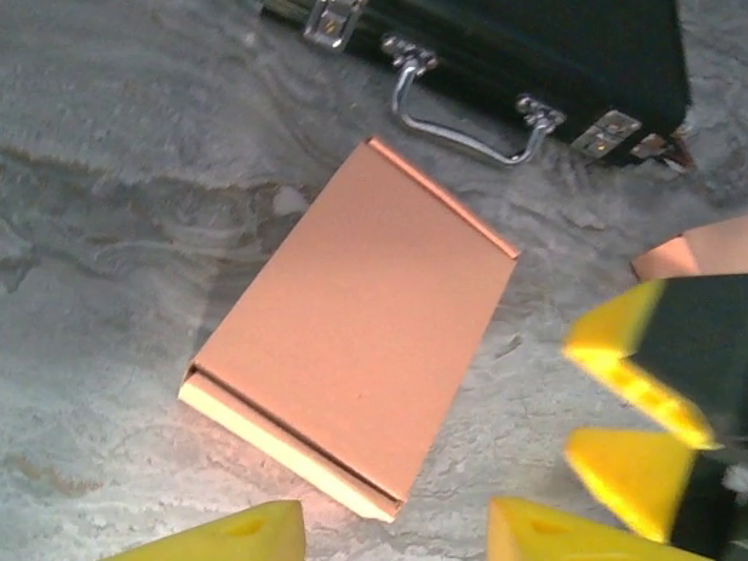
<question>In the direction the gripper is pointing, how far off is the black case at pixel (573, 57)?</question>
<answer>approx. 30.5 centimeters</answer>
<question>Robot: what's my move to the metal handle at pixel (414, 60) in my own frame, on all axes?</question>
<answer>1.2 centimeters right; 6.7 centimeters up; 29.1 centimeters forward</answer>
<question>How far must I translate sideways so my jaws align with the box at pixel (336, 364)?</question>
<answer>2.3 centimeters left</answer>
<question>Looking at the image, how far left or right of the fingertips is the black case at pixel (573, 57)?</question>
<answer>10.9 centimeters right</answer>
